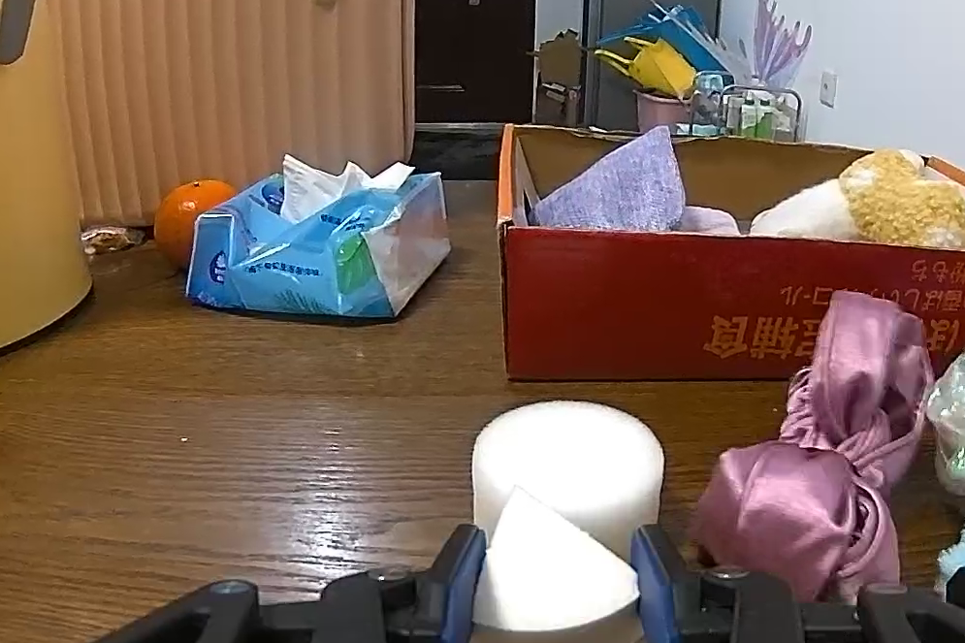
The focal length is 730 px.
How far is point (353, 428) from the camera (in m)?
0.28
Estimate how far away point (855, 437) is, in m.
0.22
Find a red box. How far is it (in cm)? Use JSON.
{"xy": [594, 305], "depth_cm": 30.0}
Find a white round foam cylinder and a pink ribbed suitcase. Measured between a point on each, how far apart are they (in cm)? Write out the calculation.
White round foam cylinder: at (594, 463), depth ≈ 21.5 cm
Pink ribbed suitcase: at (227, 38), depth ≈ 41.6 cm
Difference across the image ≈ 34.1 cm
Depth difference = 41.6 − 21.5 = 20.1 cm
Distance = √(difference across the image² + depth difference²) = √(34.1² + 20.1²) = 39.6 cm
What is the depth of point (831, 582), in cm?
18.1
